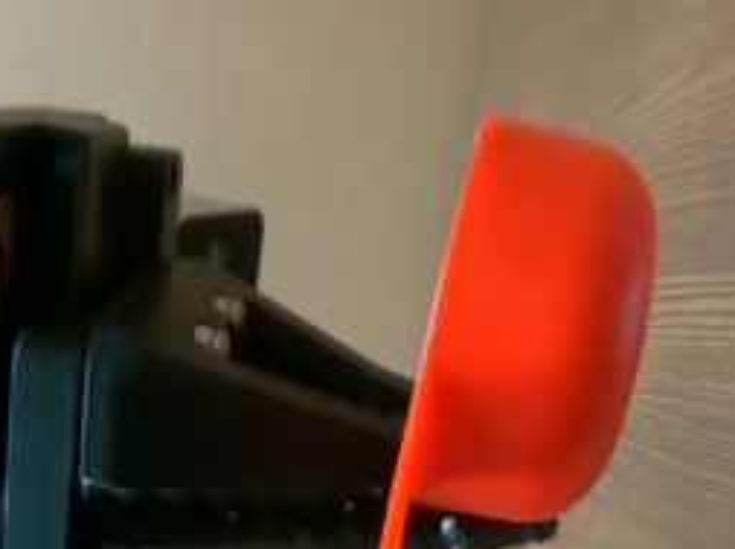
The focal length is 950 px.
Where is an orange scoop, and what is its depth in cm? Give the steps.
Location: (550, 257)
Endpoints: (419, 378), (620, 426)
Size in the image = √((620 - 419)² + (426 - 378)²) = 207 px
Actual size ≈ 2.8 cm
Distance from the camera = focal length · actual size / size in the image = 950 · 2.8 / 207 = 12.9 cm
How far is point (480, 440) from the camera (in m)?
0.12
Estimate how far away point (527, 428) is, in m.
0.12
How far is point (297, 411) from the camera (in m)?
0.13
